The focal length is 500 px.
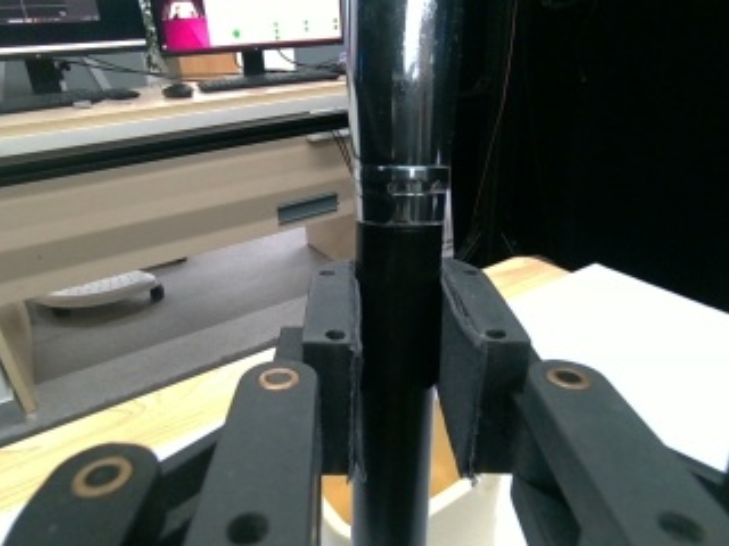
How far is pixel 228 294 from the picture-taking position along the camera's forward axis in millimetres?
1856

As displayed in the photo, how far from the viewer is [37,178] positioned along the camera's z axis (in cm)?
85.5

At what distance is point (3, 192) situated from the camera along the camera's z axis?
109.3cm

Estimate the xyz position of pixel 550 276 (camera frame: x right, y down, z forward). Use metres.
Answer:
(0.219, 0.004, 0.593)

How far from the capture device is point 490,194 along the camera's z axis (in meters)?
1.448

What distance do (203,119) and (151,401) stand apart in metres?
0.865

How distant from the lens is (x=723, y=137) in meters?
1.068

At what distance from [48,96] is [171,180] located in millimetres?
460

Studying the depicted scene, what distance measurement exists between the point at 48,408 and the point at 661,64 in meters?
1.760

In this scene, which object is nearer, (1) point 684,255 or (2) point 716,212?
(2) point 716,212

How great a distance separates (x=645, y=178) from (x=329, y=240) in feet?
3.828

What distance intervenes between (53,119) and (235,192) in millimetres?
477

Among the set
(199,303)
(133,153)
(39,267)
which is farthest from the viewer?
(199,303)

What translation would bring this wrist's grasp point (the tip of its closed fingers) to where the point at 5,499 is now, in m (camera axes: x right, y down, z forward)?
(-0.258, 0.153, 0.222)

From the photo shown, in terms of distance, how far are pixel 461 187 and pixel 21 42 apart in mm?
1281

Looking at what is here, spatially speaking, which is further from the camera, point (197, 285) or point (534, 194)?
point (197, 285)

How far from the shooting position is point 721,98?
3.458ft

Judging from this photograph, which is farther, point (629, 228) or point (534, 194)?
point (534, 194)

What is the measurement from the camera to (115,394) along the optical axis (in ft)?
4.448

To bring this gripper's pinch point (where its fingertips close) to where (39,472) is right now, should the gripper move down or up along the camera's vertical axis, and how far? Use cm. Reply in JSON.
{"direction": "down", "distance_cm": 14.2}

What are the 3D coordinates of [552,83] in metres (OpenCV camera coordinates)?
(0.513, -0.521, 1.369)

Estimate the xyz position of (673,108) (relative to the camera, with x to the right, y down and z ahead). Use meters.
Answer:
(0.704, -0.378, 1.151)

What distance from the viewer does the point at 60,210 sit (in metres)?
1.171

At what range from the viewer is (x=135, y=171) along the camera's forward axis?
4.044ft

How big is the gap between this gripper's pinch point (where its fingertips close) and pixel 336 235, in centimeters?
187.7

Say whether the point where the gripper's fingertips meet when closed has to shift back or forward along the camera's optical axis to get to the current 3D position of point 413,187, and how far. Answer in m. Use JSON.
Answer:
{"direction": "back", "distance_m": 0.025}

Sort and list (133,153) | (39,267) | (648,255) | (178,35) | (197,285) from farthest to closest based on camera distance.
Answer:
(197,285) → (178,35) → (648,255) → (39,267) → (133,153)
